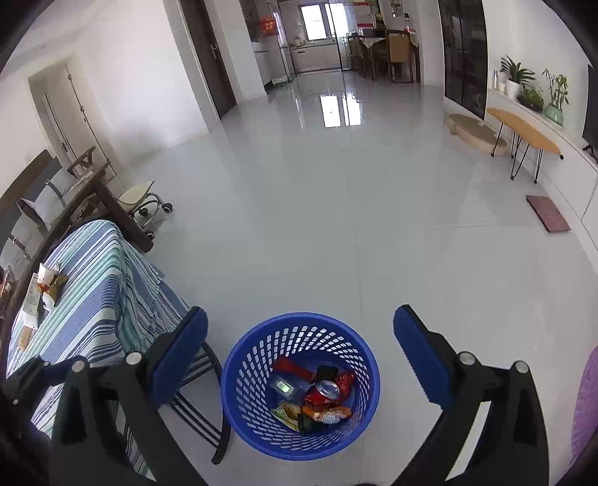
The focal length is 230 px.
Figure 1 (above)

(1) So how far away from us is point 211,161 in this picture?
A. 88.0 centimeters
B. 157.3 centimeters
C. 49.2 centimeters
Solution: B
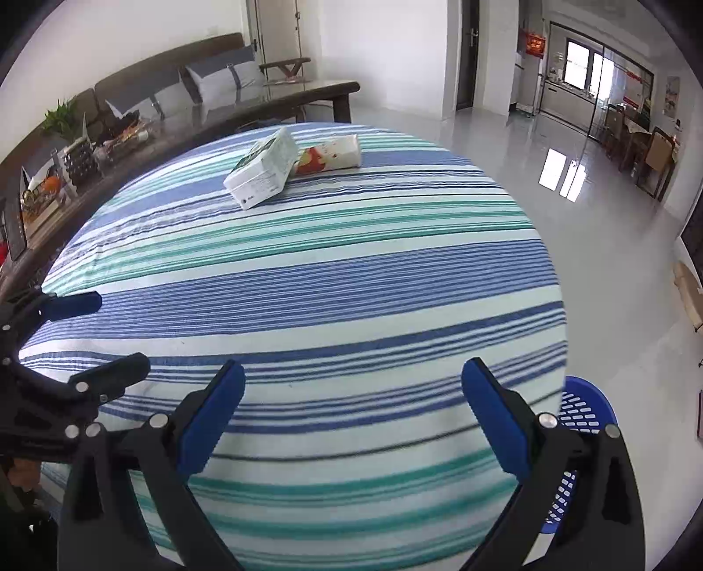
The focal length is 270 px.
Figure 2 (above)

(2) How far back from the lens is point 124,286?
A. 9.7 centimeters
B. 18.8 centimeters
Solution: B
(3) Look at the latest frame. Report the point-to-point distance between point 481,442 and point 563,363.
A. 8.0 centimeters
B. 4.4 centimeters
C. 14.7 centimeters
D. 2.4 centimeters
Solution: A
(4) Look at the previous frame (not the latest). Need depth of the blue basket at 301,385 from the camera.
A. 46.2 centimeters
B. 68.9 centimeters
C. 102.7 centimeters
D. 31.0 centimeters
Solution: A
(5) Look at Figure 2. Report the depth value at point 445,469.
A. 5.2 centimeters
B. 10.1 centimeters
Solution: B
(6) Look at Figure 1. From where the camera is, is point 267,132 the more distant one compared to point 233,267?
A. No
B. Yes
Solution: B
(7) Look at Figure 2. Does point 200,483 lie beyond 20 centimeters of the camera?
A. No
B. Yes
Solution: A
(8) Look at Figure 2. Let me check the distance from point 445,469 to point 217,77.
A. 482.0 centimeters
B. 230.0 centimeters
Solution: B
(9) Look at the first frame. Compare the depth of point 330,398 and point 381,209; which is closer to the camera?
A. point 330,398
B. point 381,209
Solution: A
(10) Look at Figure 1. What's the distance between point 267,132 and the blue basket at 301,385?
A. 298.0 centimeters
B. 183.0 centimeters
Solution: B
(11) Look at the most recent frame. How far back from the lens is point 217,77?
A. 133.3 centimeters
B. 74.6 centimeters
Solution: A
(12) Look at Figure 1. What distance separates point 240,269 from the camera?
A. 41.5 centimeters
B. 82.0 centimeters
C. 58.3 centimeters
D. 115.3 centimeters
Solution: B
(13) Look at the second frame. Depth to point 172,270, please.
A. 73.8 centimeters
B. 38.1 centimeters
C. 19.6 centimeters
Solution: C
